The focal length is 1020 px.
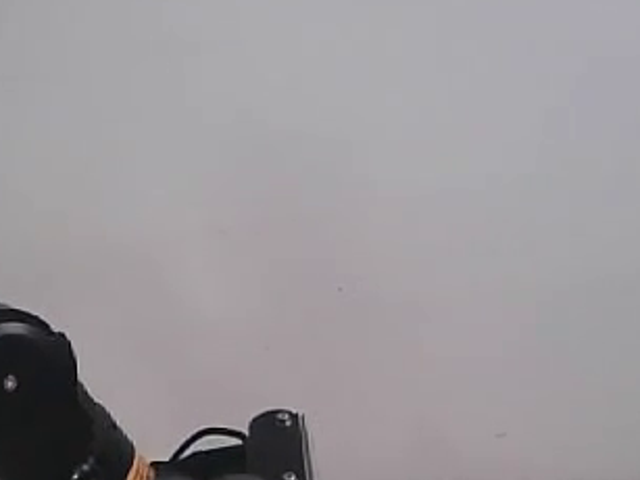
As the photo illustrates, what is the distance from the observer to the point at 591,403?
0.734 m

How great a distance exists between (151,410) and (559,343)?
11.85 inches

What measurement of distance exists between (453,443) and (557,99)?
10.00 inches

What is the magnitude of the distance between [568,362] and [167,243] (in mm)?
288

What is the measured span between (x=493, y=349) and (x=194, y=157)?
24.6 centimetres

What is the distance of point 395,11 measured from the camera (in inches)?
26.40

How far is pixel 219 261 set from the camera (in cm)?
73.2

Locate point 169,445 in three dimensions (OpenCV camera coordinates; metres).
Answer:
(-0.115, 0.159, 0.783)

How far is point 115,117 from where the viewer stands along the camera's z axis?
0.706 metres

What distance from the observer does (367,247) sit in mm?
718

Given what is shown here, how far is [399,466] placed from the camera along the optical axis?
767 mm

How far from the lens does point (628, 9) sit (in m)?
0.657

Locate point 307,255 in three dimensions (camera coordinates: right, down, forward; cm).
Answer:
(-0.9, 1.1, 72.4)

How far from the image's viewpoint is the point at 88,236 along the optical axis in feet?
2.409

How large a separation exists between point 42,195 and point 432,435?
0.331m

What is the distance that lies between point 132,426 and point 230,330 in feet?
0.380

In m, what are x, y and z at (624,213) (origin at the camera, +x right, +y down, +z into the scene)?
(0.194, -0.016, 0.693)

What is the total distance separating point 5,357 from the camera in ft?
1.197
